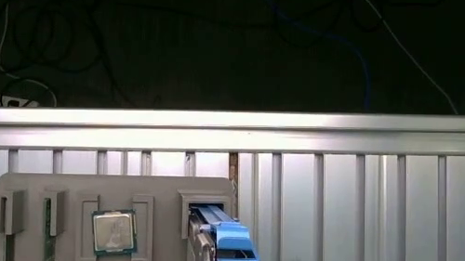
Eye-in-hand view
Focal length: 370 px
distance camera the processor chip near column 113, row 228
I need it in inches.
Estimated at 12.3 inches.

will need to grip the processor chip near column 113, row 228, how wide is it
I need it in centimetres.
Somewhere near 3.5 centimetres.

